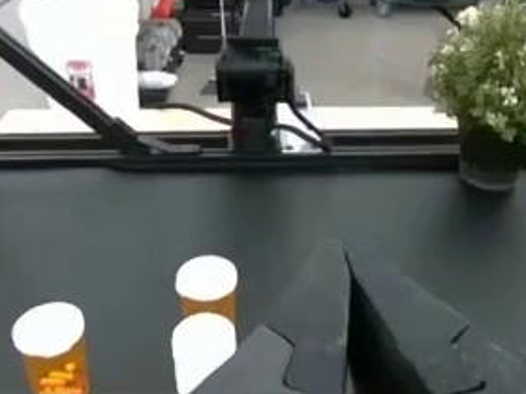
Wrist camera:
Tell me the distance from the viewpoint to the white cap @ (x=47, y=329).
[A] 278 millimeters
[B] 606 millimeters
[C] 894 millimeters
[D] 410 millimeters
D
Jaw opening for the white cap @ (x=47, y=329)?
[A] 11 millimeters
[B] 5 millimeters
[C] 47 millimeters
[D] 22 millimeters
C
